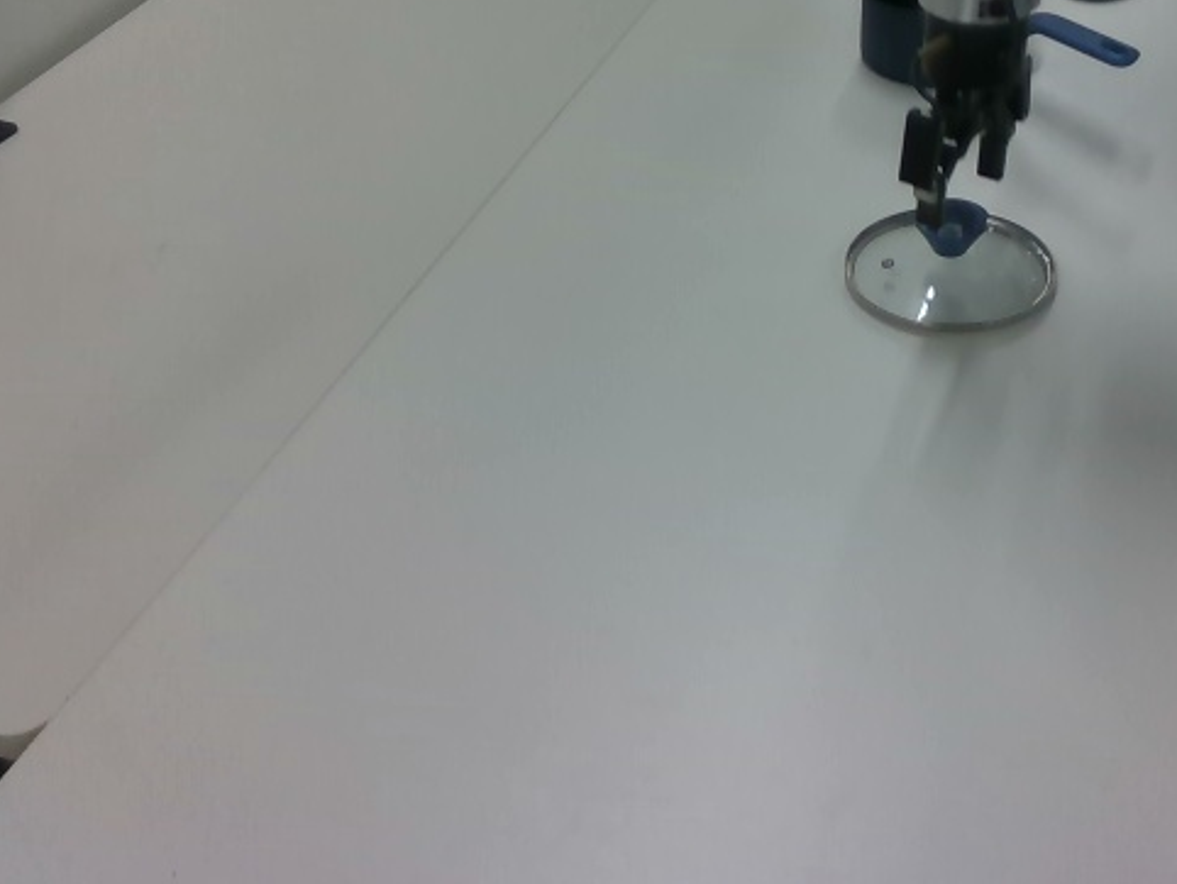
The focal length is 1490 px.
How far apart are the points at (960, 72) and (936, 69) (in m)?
0.020
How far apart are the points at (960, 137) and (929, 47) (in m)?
0.072
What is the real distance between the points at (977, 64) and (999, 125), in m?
0.100
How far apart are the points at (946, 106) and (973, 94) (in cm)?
2.3
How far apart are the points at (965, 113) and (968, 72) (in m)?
0.040
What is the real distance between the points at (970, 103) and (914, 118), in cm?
5.3
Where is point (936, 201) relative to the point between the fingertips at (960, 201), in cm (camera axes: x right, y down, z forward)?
-2.9, 0.3, -4.8
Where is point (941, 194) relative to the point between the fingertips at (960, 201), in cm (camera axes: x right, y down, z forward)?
-2.6, -0.2, -5.4
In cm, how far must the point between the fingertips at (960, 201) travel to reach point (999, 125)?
6.6
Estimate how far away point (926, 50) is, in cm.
109.5
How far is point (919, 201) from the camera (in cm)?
113.1
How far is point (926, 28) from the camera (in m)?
1.090
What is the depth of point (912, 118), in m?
1.084
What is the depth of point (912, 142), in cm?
109.2
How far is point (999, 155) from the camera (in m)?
1.185
